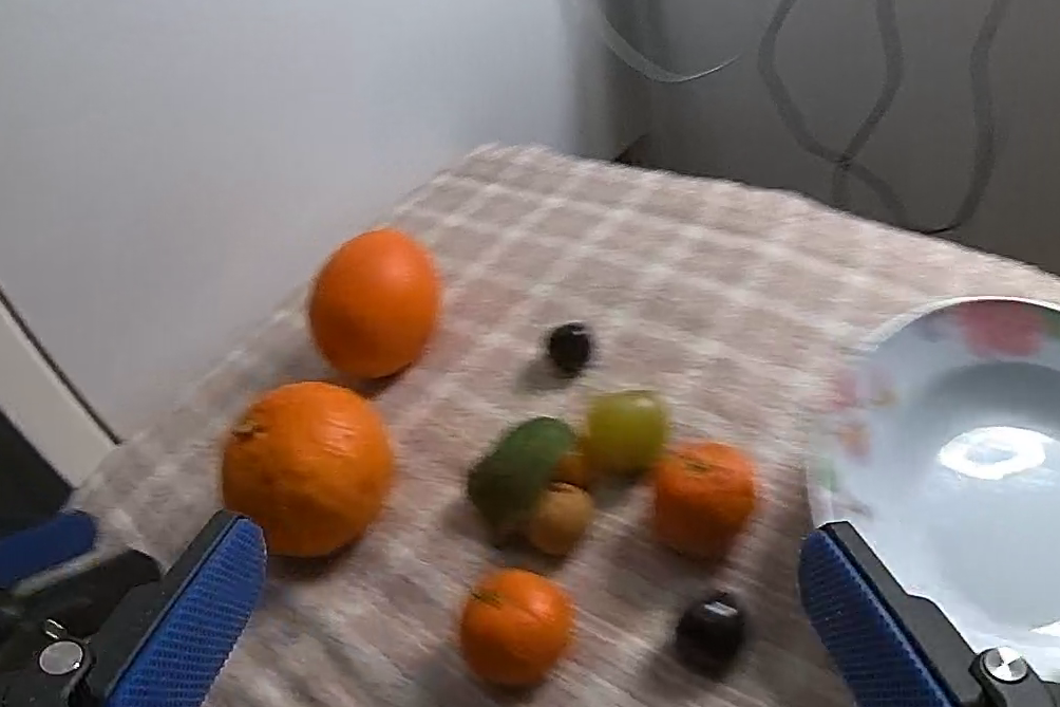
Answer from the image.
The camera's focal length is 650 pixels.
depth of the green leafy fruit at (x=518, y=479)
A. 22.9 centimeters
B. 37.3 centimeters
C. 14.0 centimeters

A

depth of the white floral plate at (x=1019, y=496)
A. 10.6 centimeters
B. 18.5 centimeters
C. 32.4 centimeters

B

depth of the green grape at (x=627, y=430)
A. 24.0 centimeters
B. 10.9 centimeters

A

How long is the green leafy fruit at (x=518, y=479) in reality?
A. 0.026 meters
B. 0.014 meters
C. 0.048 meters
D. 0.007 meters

C

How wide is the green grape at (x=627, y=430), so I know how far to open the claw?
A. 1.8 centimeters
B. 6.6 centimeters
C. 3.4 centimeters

C

